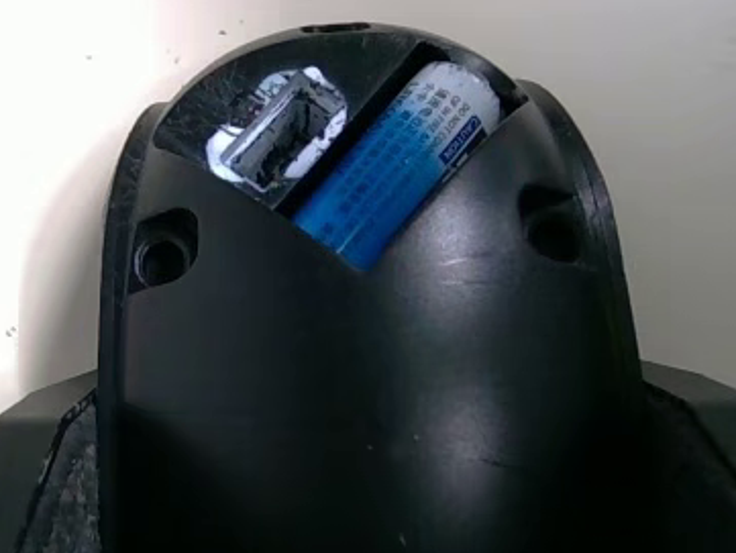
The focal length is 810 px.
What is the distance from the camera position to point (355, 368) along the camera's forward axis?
0.081 m

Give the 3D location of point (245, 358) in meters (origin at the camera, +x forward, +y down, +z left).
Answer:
(0.080, 0.008, 0.012)

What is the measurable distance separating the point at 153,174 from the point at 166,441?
0.029m

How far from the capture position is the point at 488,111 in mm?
92

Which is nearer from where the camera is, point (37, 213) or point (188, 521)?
point (188, 521)

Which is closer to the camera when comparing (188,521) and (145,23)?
(188,521)

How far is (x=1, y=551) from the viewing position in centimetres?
5.7

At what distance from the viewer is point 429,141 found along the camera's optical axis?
89mm

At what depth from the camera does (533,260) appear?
3.39 inches

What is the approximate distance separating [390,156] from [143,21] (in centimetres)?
5.9

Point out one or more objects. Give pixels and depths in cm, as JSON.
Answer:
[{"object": "silver receiver", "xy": [276, 143], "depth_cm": 8.8}, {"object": "battery", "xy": [396, 168], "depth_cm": 8.7}]

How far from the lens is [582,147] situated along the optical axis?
3.69 inches

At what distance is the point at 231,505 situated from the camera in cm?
7.6

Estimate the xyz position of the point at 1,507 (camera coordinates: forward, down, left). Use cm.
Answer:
(6.1, 1.9, 2.9)

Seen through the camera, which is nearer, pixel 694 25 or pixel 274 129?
pixel 274 129

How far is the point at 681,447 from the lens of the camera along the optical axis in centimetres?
7.7

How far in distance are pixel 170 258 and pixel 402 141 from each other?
28 mm

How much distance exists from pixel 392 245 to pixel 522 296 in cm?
1.4
